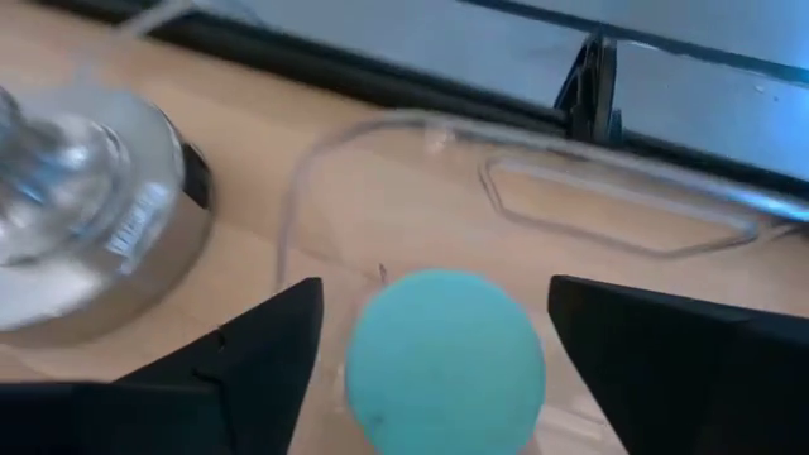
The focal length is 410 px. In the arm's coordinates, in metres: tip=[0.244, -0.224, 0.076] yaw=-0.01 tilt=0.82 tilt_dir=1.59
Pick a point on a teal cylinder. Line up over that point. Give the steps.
Teal cylinder: pixel (445, 362)
Going straight down, the gripper lands at: (443, 295)
Offset right in the image ≈ -0.002 m
Offset up in the image ≈ -0.019 m
Image right, in the arm's axes = (cos(yaw), sin(yaw)) = (cos(-0.01), sin(-0.01)) = (1.000, -0.010)
Image up, in the arm's axes = (-sin(yaw), cos(yaw)) = (0.010, 1.000)
Move = offset right × image right + offset up × image up = -0.002 × (1.000, -0.010) + (-0.019) × (0.010, 1.000) = (-0.002, -0.019) m
Goal = tip + move = (0.244, -0.224) + (-0.002, -0.019) = (0.242, -0.243) m
Length of the move = √((-0.002)² + (-0.019)²) = 0.019 m
Lined up to begin with (within 0.02 m)? 0.019 < 0.02, so yes
